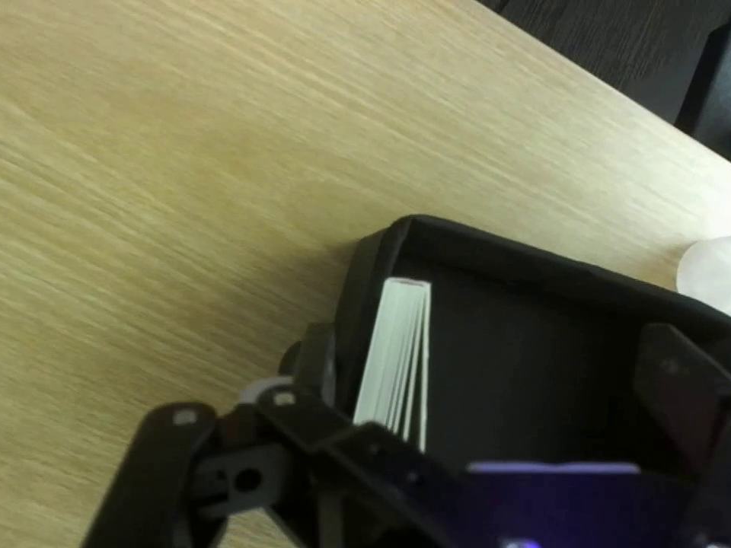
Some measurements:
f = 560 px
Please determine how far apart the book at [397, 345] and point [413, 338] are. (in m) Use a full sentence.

The book at [397, 345] and point [413, 338] are 0.005 meters apart.

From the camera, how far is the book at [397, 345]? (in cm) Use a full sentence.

The camera is separated from the book at [397, 345] by 16.3 centimeters.

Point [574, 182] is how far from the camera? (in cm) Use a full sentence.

The camera is separated from point [574, 182] by 29.7 centimeters.

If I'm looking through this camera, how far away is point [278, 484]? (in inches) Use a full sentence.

From the viewpoint of this photo, point [278, 484] is 4.6 inches away.

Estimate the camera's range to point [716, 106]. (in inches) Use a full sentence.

The distance between the lens and point [716, 106] is 23.5 inches.

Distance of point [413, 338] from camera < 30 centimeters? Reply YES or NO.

YES

